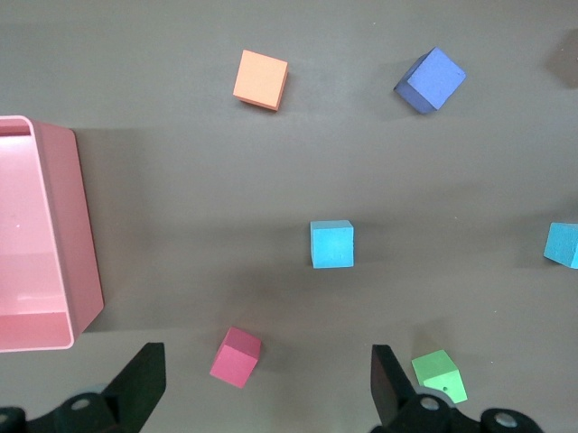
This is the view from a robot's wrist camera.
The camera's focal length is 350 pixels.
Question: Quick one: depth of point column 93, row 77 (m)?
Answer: 0.516 metres

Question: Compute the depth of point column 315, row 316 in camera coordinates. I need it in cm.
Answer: 59.9 centimetres

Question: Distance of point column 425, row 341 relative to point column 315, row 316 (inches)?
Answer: 7.9 inches

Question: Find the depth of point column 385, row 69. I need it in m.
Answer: 0.519 metres

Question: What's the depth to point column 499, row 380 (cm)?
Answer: 63.0 centimetres

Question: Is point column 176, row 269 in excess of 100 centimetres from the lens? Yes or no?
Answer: no

